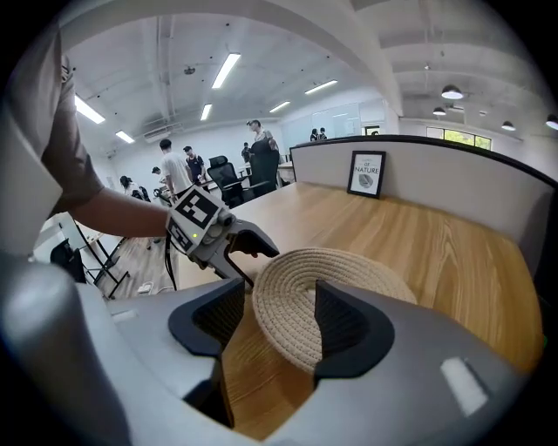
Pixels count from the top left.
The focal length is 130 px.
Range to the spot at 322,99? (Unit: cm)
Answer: around 401.8 centimetres
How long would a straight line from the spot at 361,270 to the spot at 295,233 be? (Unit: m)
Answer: around 0.258 metres
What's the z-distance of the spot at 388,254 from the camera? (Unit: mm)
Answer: around 246 millimetres
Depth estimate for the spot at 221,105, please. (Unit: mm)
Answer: around 3894 millimetres
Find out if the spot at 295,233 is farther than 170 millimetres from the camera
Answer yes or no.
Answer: yes
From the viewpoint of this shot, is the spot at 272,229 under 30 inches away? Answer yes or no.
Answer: yes
